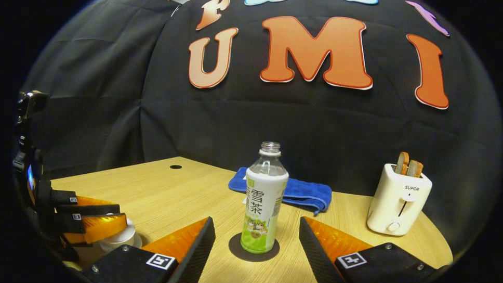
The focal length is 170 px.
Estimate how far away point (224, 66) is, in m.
0.534
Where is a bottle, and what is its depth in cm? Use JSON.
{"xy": [266, 174], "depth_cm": 19.0}
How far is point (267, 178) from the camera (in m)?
0.187
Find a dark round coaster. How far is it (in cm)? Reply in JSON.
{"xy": [240, 253], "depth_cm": 22.5}
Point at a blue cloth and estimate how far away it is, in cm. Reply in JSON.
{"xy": [305, 194], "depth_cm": 41.0}
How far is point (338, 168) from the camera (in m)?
0.453
